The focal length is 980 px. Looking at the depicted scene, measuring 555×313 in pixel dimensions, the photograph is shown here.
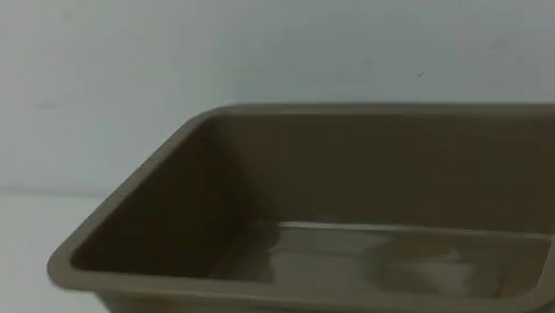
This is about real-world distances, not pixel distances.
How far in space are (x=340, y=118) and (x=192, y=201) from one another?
124mm

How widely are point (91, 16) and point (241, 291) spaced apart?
32.5 centimetres

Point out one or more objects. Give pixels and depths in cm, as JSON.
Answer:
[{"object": "bin", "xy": [291, 295], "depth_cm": 50.9}]

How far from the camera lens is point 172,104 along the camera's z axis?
0.775 metres

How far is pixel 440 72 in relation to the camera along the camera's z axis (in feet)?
2.191

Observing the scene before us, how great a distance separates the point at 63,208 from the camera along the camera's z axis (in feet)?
2.797

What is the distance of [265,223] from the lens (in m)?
0.756

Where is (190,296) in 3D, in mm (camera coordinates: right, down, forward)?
(-47, 75, 527)

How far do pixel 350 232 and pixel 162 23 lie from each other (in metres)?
0.209

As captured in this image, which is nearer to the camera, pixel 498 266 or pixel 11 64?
pixel 498 266

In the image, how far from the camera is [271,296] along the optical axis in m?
0.509

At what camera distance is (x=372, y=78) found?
0.691 m

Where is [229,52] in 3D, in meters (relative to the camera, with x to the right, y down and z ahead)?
(-0.035, -0.076, 0.728)

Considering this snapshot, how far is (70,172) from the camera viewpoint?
86.0cm

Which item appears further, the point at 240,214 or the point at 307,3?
the point at 240,214

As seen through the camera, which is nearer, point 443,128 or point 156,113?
point 443,128

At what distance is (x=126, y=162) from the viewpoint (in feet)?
2.714

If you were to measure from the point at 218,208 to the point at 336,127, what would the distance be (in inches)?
4.48
